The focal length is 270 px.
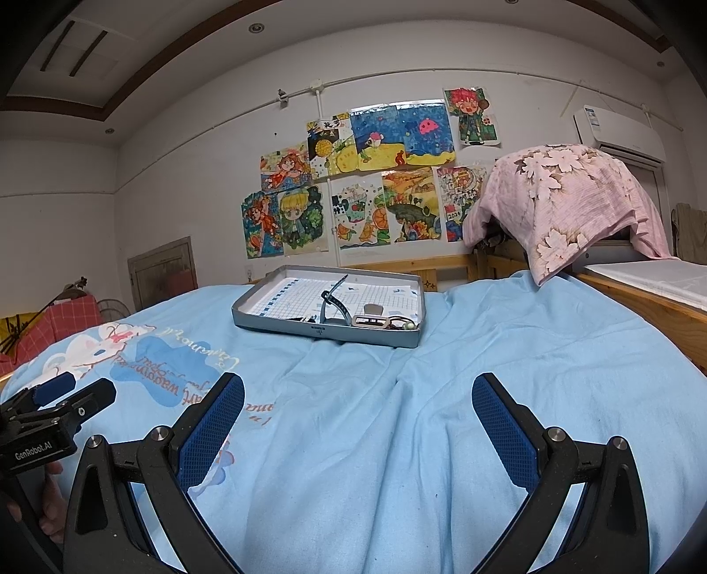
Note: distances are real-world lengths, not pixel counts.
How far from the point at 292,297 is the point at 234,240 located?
1124mm

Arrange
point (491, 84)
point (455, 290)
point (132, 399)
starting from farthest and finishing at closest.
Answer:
1. point (491, 84)
2. point (455, 290)
3. point (132, 399)

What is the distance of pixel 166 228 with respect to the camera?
1.584 m

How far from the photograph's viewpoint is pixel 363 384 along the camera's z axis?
12.16 inches

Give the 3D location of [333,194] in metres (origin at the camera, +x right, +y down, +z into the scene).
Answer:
(-0.110, -0.528, 1.306)

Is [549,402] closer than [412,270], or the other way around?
[549,402]

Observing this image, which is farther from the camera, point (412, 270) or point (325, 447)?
point (412, 270)

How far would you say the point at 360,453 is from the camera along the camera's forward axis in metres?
0.188

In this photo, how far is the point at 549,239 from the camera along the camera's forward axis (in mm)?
430

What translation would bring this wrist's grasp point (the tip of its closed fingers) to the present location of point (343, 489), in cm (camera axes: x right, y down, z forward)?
(-0.9, 9.4, 2.4)

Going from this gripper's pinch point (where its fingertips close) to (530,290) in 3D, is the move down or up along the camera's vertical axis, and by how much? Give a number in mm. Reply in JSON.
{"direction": "up", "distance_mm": 51}

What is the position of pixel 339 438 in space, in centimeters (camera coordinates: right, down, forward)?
(-1.4, 12.4, 21.7)

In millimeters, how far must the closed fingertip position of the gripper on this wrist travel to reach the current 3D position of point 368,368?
225

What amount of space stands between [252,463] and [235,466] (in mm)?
17

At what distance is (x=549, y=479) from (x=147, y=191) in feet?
8.044

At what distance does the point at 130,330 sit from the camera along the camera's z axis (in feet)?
1.385

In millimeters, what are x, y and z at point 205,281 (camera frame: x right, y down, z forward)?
(-984, -108, 1593)

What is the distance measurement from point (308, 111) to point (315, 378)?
1455 mm

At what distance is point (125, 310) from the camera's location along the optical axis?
5.260 feet

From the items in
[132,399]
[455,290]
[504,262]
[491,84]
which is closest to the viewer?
[132,399]

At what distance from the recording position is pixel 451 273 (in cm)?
124.3

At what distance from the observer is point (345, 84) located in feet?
3.779

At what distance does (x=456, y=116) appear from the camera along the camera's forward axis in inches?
42.68

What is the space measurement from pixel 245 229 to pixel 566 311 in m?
1.536

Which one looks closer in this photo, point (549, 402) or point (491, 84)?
point (549, 402)

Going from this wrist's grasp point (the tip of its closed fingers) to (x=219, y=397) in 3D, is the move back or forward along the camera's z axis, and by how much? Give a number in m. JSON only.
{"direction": "back", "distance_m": 0.045}

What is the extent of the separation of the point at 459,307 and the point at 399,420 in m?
0.297
